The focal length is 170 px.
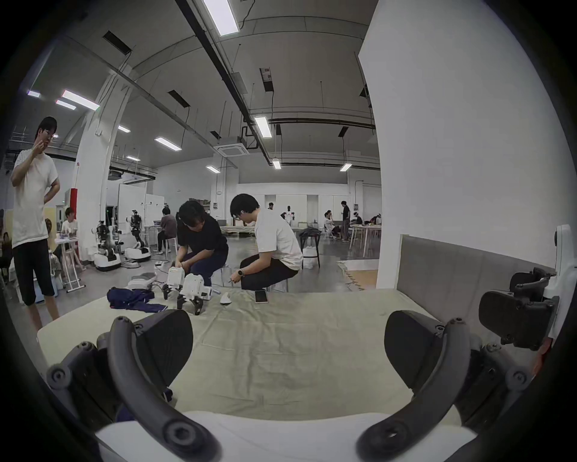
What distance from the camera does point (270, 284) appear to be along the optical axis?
4.020ft

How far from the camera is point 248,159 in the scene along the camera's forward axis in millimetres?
7948

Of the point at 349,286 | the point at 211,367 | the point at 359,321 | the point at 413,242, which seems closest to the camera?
the point at 211,367

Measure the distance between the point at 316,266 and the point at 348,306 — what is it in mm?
2518

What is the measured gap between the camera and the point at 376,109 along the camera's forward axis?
130.0 cm

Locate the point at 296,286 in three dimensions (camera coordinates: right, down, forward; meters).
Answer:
(0.112, 0.804, 2.413)

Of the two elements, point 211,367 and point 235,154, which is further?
point 235,154

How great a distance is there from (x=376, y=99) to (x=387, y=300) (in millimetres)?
1813

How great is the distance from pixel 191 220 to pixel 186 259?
452 mm

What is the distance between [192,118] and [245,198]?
7108mm

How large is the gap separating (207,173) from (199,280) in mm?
8677

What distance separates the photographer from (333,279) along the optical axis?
2.634 meters

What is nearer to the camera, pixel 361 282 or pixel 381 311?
pixel 381 311

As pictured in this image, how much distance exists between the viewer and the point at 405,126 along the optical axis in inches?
35.42

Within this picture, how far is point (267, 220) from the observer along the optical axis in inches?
51.27

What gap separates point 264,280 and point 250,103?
21.201 feet

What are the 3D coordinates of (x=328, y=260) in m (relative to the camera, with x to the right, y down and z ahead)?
(0.922, 0.670, 3.857)

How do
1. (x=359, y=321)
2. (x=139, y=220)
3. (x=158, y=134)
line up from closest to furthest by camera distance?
(x=359, y=321), (x=139, y=220), (x=158, y=134)

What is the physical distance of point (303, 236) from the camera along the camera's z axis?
3.139 m

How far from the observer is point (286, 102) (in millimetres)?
5057

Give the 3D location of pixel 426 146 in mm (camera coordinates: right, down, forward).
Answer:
(833, -515, 728)

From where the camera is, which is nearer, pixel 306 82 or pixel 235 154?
pixel 306 82

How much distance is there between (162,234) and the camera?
3769mm
